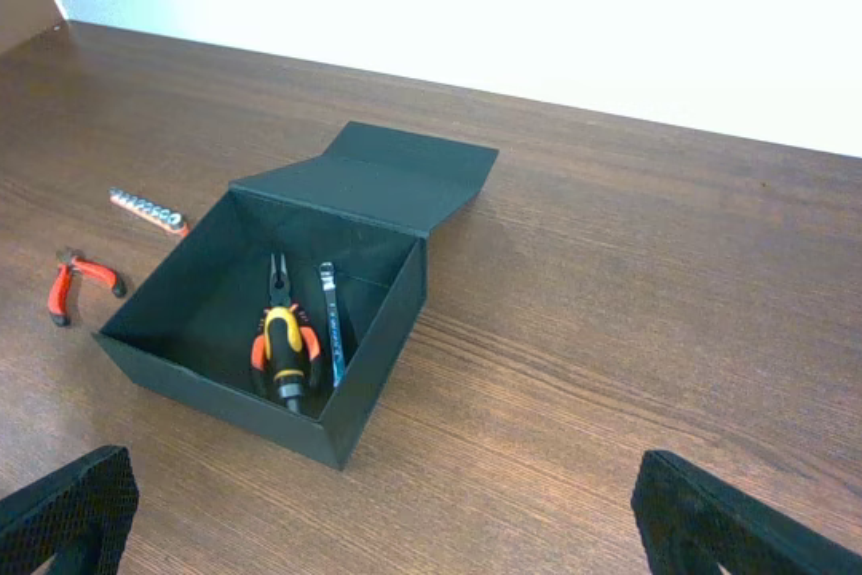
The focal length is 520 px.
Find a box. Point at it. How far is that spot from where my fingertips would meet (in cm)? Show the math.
Where the fingertips would meet: pixel (382, 476), depth ≈ 9.5 cm
Box: pixel (347, 208), depth ≈ 45.9 cm
Ahead = object depth - fingertip depth = 45.9 - 9.5 = 36.4 cm
Right of the fingertips ≈ -3.2 cm
Down from the fingertips ≈ -10.3 cm
Straight-line distance = √(ahead² + right² + down²) = √(36.4² + (-3.2)² + (-10.3)²) = 38.0 cm
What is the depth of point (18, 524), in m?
0.066
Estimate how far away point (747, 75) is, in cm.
57.5
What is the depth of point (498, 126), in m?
0.661
